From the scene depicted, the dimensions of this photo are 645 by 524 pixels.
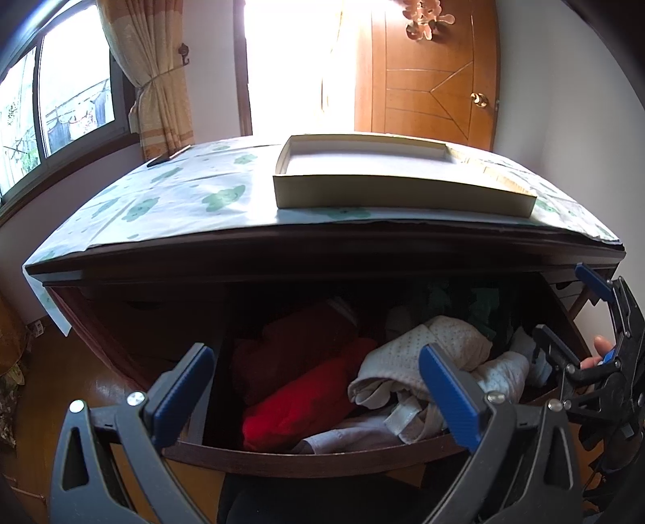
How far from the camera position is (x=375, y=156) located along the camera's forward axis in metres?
0.34

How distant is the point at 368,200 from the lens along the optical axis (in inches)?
7.69

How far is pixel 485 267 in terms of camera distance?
198 millimetres

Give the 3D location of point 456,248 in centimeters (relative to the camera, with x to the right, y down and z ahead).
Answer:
(11.9, -2.3, 18.3)

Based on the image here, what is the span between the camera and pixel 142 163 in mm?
788

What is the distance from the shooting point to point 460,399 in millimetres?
66

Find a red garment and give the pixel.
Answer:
(306, 403)

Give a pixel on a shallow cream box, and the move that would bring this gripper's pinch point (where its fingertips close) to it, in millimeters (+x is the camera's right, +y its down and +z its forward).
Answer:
(403, 194), offset (75, -104, 60)

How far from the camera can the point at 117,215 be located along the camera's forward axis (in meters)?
0.22

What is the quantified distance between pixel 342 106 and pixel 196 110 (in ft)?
7.20

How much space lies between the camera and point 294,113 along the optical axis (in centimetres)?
234.9

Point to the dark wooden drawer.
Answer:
[323, 460]

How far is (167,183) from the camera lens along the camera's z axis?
0.966ft

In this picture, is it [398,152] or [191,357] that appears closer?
[191,357]

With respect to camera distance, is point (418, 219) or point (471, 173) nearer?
point (418, 219)

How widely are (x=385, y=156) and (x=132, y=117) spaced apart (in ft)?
3.32

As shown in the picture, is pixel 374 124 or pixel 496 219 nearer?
pixel 496 219

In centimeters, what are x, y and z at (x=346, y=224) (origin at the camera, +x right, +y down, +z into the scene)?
(2.2, -3.7, 17.6)

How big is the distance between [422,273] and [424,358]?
11.4cm

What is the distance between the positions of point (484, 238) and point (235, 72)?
47.44 inches
